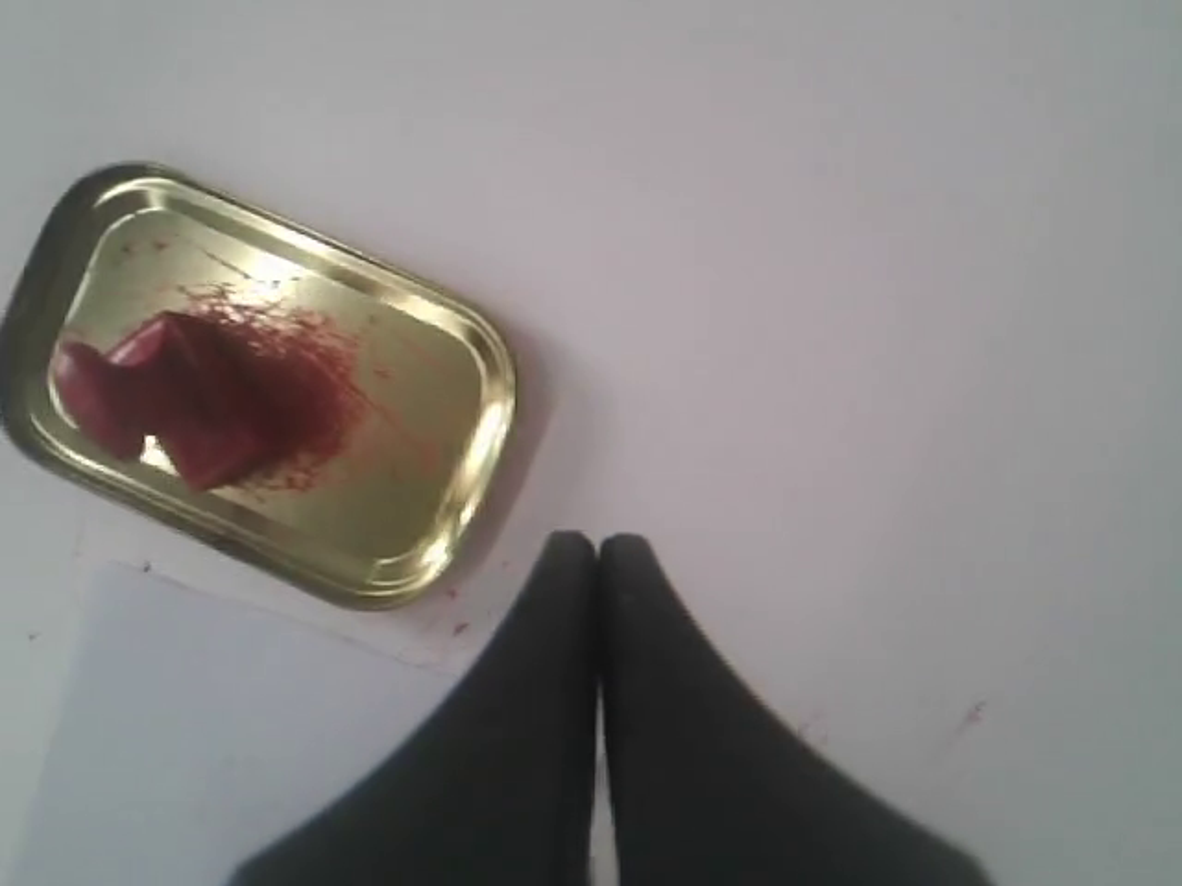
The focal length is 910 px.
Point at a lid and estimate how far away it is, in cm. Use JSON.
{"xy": [429, 370], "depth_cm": 23.2}
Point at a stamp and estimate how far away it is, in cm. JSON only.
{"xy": [163, 397], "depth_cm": 22.4}
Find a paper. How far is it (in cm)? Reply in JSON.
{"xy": [222, 739], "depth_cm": 23.7}
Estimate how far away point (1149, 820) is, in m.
0.209
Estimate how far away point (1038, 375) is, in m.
0.219
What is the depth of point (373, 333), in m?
0.234
